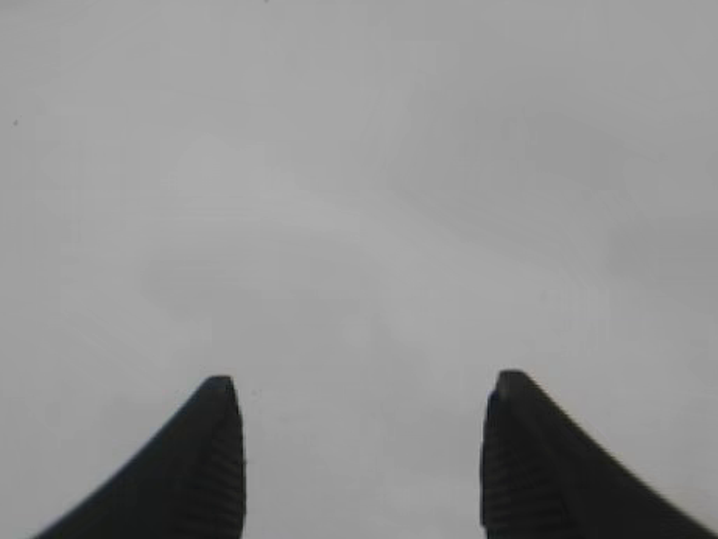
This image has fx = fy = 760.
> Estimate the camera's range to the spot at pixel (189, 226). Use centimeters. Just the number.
30.2
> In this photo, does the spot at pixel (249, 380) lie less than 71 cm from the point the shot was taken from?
yes
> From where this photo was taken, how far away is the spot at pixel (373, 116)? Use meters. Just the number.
0.278
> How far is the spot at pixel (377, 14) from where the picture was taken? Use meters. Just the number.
0.269
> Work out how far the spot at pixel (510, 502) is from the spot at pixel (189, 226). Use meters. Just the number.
0.221
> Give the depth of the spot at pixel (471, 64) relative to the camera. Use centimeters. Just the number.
26.8
